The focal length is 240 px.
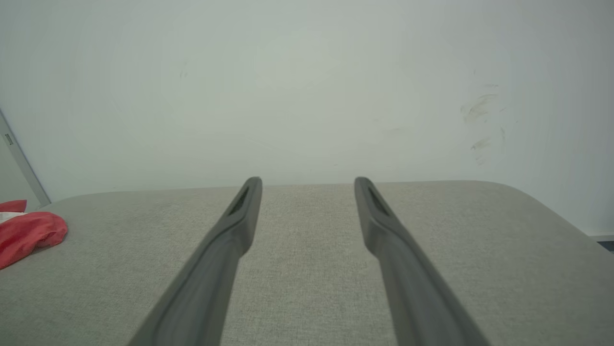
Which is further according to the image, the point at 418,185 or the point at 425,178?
the point at 425,178

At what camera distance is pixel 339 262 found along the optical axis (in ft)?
0.937

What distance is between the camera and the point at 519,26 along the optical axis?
1.564ft

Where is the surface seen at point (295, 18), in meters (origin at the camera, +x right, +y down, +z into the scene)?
(-0.024, -0.346, 0.526)

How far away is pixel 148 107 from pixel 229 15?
0.342m

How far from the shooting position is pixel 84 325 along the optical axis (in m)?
0.236

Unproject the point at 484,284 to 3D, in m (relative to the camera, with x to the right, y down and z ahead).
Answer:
(0.193, 0.122, 0.245)

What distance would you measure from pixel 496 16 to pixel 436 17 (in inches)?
4.98

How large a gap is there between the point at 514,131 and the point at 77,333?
869 millimetres

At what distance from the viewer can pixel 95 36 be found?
592mm

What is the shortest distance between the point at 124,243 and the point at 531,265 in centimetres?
55.5

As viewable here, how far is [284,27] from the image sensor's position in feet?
1.757

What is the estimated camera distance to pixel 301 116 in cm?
60.9

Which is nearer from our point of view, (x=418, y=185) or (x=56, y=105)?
(x=418, y=185)

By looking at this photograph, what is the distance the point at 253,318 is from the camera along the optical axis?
23.2 cm

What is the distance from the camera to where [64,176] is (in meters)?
0.786

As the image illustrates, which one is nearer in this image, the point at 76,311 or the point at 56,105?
the point at 76,311

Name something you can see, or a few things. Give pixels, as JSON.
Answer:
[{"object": "garment", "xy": [26, 233]}]
